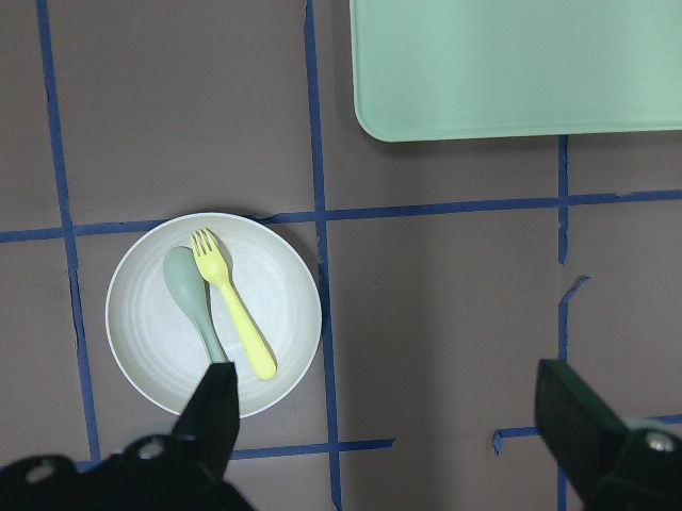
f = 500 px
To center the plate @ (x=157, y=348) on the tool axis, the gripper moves 20.6 cm to the left and 12.0 cm down.
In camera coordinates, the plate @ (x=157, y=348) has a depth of 48.6 cm.
